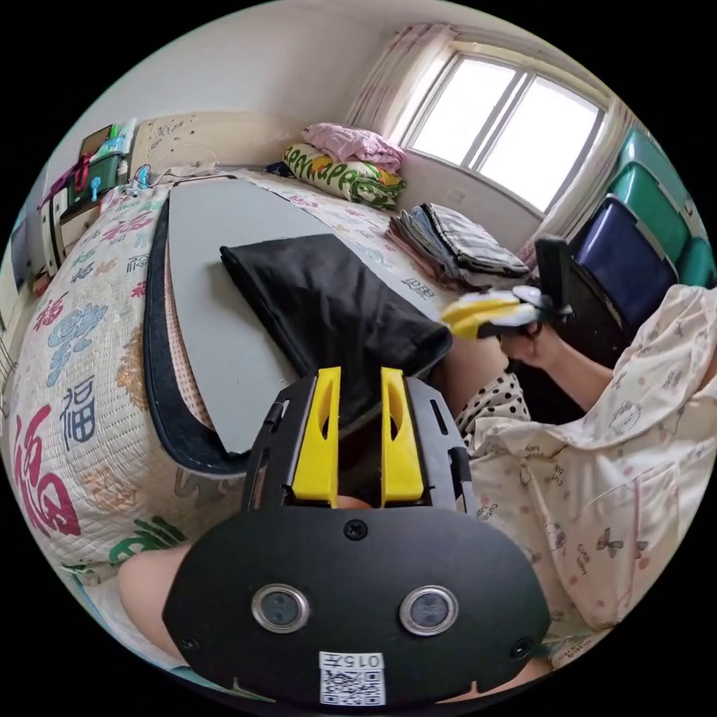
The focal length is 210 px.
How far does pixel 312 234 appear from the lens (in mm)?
509

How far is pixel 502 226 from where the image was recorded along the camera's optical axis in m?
1.013

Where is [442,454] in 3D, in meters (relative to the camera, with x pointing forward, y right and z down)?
(0.071, 0.031, 0.033)

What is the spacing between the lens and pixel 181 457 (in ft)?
0.459

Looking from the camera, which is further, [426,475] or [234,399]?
[234,399]

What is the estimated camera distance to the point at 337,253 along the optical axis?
1.360 feet

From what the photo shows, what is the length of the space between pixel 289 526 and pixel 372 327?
275 millimetres

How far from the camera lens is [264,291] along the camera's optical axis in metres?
0.275

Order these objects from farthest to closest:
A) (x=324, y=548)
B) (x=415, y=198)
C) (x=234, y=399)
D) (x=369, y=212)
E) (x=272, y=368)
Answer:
(x=415, y=198) > (x=369, y=212) > (x=272, y=368) > (x=234, y=399) > (x=324, y=548)

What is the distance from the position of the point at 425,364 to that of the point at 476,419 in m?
0.186

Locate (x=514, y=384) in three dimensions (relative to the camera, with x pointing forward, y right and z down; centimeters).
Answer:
(40.6, 35.5, 4.0)

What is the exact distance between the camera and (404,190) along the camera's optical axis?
1.350 m

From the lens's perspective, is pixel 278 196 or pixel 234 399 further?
pixel 278 196

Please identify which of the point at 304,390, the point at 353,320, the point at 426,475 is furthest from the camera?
the point at 353,320

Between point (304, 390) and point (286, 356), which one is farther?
point (286, 356)

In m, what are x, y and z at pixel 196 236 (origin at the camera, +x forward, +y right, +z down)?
(0.345, -0.389, -0.308)

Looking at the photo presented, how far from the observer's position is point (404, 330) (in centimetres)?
30.8

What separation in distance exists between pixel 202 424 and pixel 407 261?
2.383ft

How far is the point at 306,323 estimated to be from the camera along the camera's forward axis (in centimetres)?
27.4

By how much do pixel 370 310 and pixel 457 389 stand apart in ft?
0.985

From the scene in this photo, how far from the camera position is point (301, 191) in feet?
3.189

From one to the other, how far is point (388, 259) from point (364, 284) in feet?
1.047

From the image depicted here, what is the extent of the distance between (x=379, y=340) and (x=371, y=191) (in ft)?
5.047
